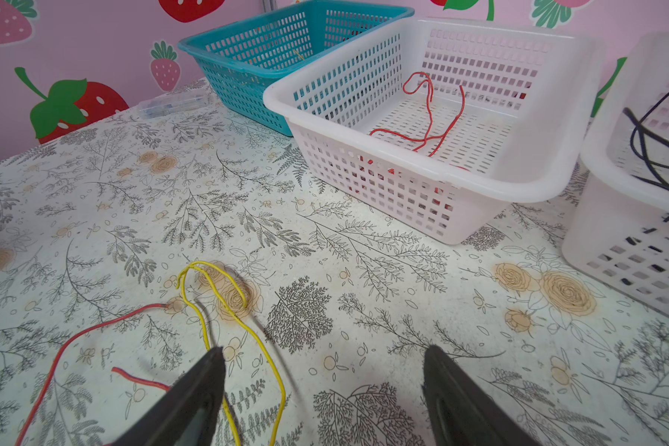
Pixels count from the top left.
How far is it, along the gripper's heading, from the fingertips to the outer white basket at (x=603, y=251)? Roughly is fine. around 10 cm
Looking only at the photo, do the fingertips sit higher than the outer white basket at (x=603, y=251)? no
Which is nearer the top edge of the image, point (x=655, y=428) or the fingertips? the fingertips
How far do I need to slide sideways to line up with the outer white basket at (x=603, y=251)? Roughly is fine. right: 21 cm
